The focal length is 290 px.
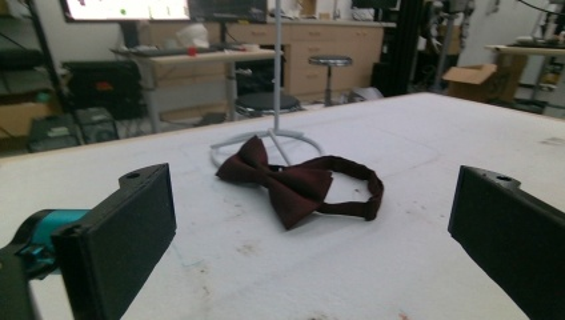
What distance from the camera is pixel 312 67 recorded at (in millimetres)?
3435

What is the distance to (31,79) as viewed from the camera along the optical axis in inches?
90.64

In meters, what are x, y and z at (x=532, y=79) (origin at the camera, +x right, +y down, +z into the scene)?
(3.234, -1.029, 3.685)

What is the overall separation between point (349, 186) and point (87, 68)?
9.350 feet

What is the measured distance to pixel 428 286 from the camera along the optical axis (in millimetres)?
176

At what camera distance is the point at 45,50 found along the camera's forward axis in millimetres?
2306

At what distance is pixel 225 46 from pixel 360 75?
2.552 m

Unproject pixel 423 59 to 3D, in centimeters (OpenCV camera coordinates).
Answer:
(208.5, -146.8, 421.5)

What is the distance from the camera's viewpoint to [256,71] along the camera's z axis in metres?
3.011

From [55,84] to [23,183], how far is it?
265.4 centimetres

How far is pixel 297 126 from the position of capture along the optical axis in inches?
18.05

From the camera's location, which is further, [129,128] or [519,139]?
[129,128]

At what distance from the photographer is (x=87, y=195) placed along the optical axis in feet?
0.845

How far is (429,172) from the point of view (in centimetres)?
31.8

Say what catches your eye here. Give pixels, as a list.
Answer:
- bow tie [300,182]

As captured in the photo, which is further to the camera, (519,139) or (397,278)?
(519,139)

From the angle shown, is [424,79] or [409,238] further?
[424,79]

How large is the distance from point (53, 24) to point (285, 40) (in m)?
2.102
